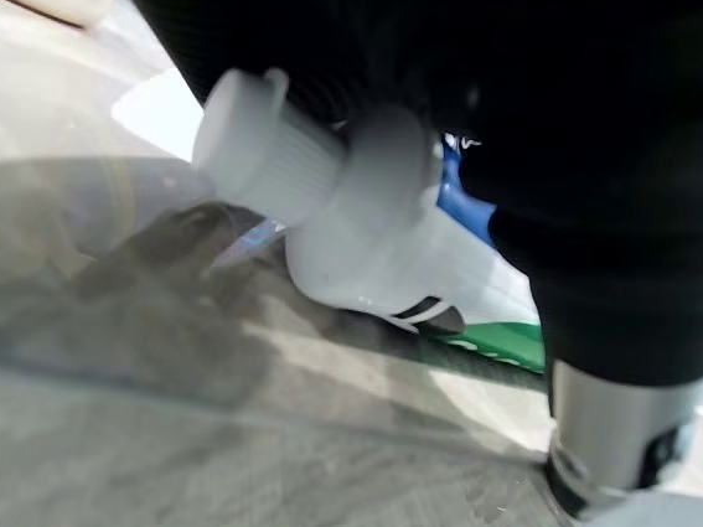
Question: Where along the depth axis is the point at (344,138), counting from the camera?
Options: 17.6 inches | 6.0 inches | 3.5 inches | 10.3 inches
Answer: 3.5 inches

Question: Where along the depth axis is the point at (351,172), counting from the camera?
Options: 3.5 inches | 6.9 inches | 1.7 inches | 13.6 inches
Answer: 3.5 inches

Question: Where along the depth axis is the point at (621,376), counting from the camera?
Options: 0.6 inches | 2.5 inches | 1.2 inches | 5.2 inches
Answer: 2.5 inches

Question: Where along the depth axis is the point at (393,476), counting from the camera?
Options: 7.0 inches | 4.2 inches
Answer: 4.2 inches

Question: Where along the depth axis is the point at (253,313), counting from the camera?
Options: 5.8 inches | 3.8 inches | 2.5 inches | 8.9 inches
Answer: 3.8 inches

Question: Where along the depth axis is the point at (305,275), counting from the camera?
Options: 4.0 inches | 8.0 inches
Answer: 4.0 inches

